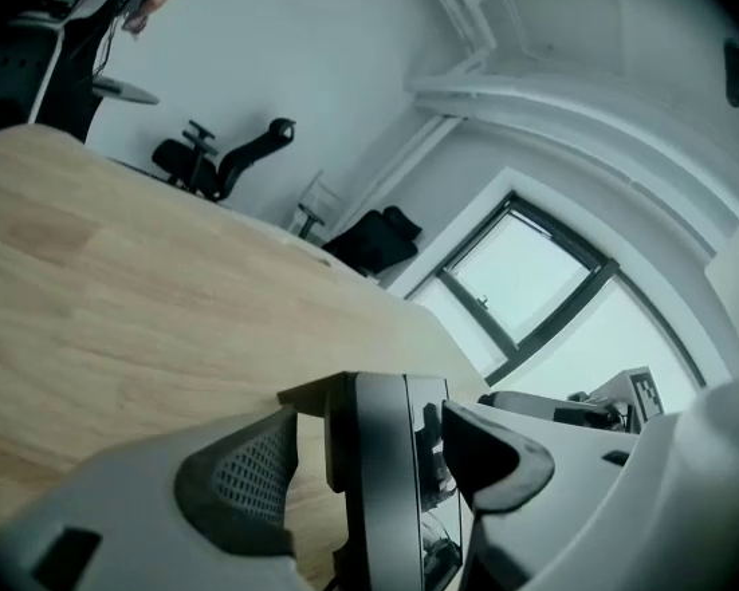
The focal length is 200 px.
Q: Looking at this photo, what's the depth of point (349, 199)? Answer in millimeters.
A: Maybe 2250 millimeters.
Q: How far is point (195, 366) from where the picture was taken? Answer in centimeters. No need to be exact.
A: Around 13 centimeters.
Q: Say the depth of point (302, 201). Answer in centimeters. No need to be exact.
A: 202 centimeters or so.
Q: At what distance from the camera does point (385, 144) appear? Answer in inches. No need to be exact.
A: I'd estimate 78 inches.
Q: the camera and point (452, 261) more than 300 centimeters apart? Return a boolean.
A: false
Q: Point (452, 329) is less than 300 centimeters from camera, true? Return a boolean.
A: true
